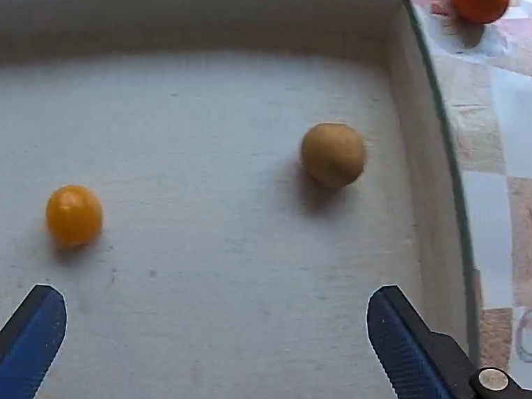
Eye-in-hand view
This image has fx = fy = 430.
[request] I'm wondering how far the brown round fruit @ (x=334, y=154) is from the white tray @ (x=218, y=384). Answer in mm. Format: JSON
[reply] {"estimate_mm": 94}
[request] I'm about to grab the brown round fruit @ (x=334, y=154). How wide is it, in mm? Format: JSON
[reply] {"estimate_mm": 25}
